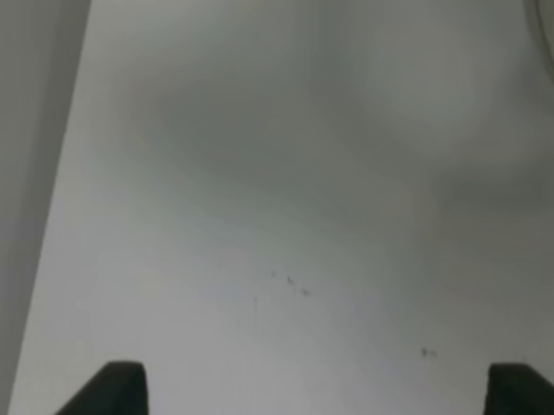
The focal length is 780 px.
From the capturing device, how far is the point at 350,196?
0.767ft

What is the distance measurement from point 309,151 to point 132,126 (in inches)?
2.80

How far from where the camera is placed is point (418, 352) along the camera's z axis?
22.7 cm

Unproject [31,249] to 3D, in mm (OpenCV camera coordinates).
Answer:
(-105, 18, 342)

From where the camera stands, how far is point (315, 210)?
241 millimetres

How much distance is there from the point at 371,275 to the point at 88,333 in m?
0.121

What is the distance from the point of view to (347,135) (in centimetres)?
23.2

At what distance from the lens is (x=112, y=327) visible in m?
0.292

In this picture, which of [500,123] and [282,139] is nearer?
[500,123]

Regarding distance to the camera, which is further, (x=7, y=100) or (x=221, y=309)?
(x=7, y=100)

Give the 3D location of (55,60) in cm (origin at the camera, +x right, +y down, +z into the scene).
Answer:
(-8.7, -5.8, 31.5)

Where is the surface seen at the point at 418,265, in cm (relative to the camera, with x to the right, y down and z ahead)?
(4.1, 1.7, 22.4)

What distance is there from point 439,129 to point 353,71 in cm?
3.1

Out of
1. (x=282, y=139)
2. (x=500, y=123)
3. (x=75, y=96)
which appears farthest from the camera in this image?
(x=75, y=96)

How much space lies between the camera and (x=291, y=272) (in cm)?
24.8

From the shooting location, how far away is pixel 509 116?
0.677ft

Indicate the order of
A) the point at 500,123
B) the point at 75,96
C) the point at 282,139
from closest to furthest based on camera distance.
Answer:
the point at 500,123, the point at 282,139, the point at 75,96

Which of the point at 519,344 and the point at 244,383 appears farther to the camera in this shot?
the point at 244,383

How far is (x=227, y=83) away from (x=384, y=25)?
2.24 inches

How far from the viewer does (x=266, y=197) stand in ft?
0.821

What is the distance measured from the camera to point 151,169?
274 millimetres

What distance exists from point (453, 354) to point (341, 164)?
0.209ft

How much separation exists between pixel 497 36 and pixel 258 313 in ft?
0.373
